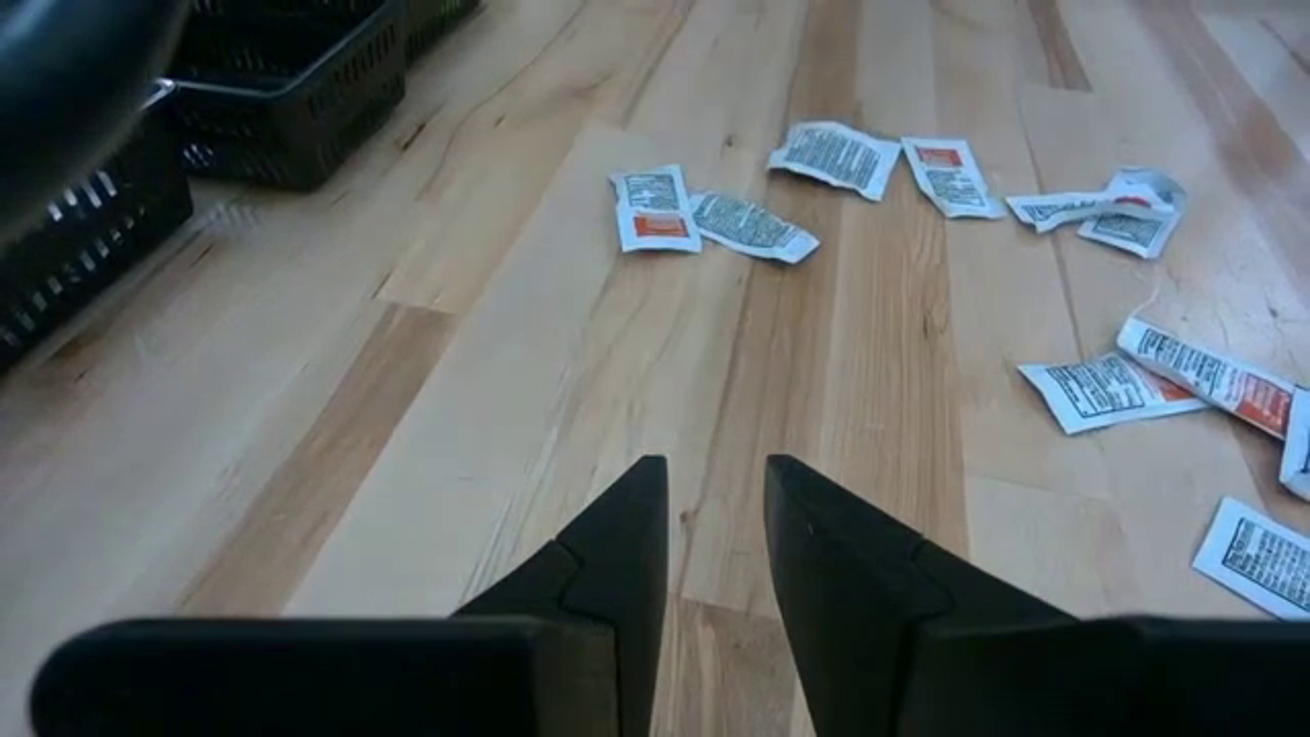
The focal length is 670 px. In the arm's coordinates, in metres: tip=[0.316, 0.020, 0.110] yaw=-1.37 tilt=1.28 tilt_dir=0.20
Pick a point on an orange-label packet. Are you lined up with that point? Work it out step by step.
Orange-label packet: at (658, 226)
Where the gripper would land if lowered vertically: (697, 721)
Error right in the image: about -0.011 m
Error up in the image: about 0.188 m
Image right, in the arm's axes = (cos(yaw), sin(yaw)) = (cos(-1.37), sin(-1.37)) = (0.199, -0.980)
Image up, in the arm's axes = (-sin(yaw), cos(yaw)) = (0.980, 0.199)
Move = error right * image right + error up * image up = -0.011 * (0.199, -0.980) + 0.188 * (0.980, 0.199) = (0.182, 0.048) m
New position = tip + move = (0.316, 0.020) + (0.182, 0.048) = (0.498, 0.068) m
Distance to move = sqrt(0.182^2 + 0.048^2) = 0.188 m
Lined up (within 0.02 m)? 0.188 >= 0.02, so no
